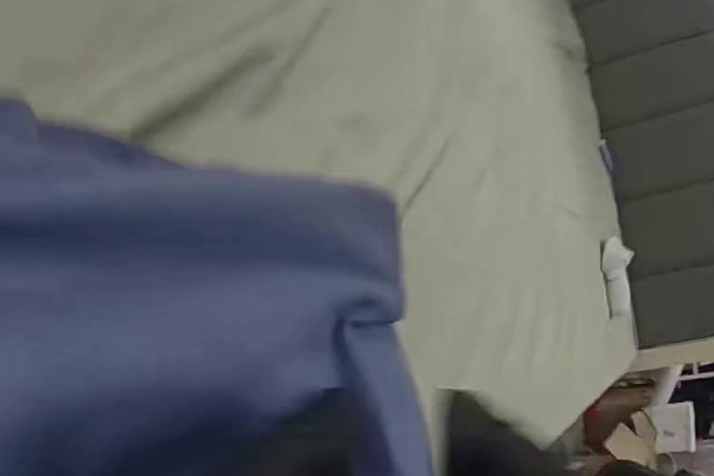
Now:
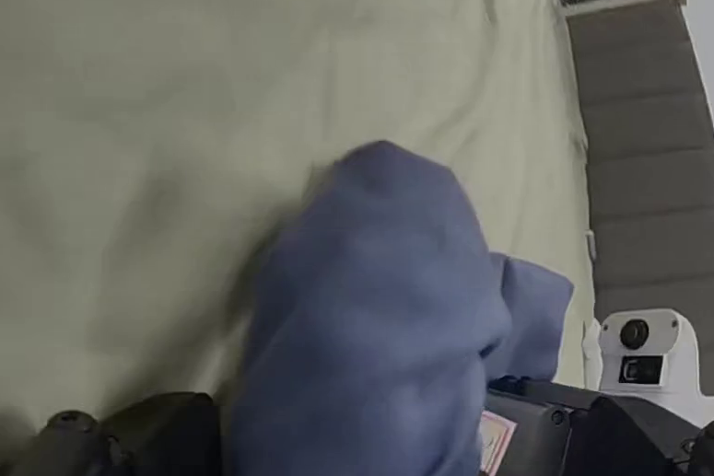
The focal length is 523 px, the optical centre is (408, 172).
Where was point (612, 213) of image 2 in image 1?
[624, 119]
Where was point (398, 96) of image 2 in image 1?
[73, 39]
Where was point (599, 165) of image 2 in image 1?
[602, 70]
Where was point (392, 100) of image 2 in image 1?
[57, 47]
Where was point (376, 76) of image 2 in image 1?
[22, 27]
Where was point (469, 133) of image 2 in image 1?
[272, 56]
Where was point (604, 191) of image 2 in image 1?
[612, 96]
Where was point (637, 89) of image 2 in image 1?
out of view
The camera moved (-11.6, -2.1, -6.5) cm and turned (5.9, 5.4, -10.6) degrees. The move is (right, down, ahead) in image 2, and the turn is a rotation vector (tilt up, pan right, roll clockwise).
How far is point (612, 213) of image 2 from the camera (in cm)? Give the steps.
Same point in image 1: (624, 119)
Lens distortion: too large to triangulate
Estimated depth: about 119.5 cm
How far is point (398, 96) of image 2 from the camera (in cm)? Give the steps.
Same point in image 1: (73, 39)
Lens distortion: too large to triangulate
Estimated depth: about 21.1 cm
